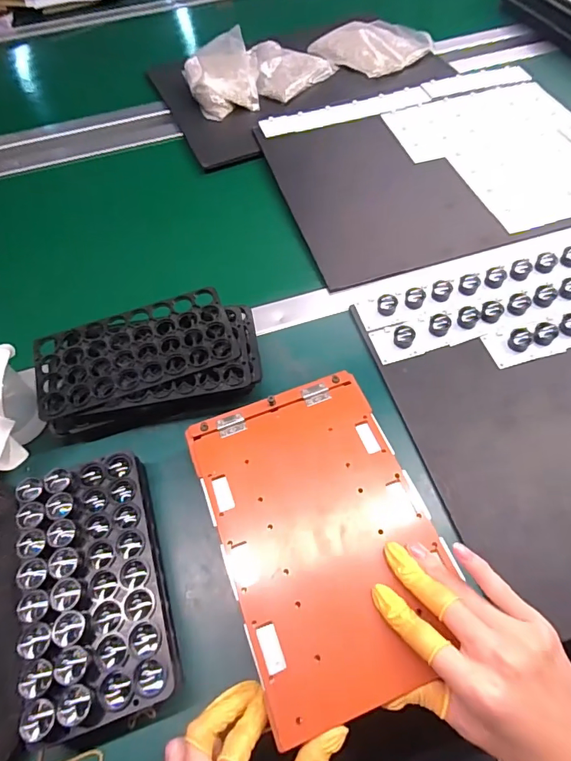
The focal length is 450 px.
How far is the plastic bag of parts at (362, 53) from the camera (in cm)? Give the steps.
Edge pixels: (307, 51), (432, 41)
True size ≈ 22.5 cm
Size in the image = sqrt((432 - 307)^2 + (51 - 41)^2) = 125 px
Depth = focal length * true size / size in the image = 450 * 22.5 / 125 = 81.0 cm
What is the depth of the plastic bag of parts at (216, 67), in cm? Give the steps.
Edge pixels: (219, 35), (255, 111)
True size ≈ 14.4 cm
Size in the image = sqrt((255 - 219)^2 + (111 - 35)^2) = 84 px
Depth = focal length * true size / size in the image = 450 * 14.4 / 84 = 77.1 cm
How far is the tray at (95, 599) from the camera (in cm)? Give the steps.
Edge pixels: (93, 460), (99, 729)
True size ≈ 21.5 cm
Size in the image = sqrt((99 - 93)^2 + (729 - 460)^2) = 269 px
Depth = focal length * true size / size in the image = 450 * 21.5 / 269 = 36.0 cm
